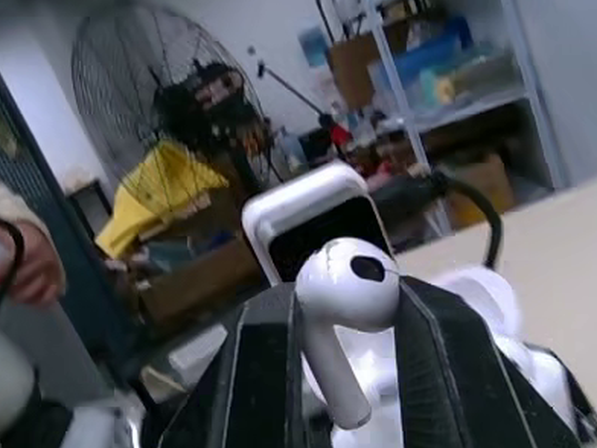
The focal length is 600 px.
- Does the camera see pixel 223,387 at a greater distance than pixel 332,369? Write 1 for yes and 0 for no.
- 0
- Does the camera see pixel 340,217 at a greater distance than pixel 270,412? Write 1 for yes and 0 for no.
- 1
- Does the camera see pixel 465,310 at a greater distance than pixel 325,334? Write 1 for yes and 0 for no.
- 0
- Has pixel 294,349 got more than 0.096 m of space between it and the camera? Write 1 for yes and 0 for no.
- 0
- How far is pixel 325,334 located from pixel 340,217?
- 0.109 m
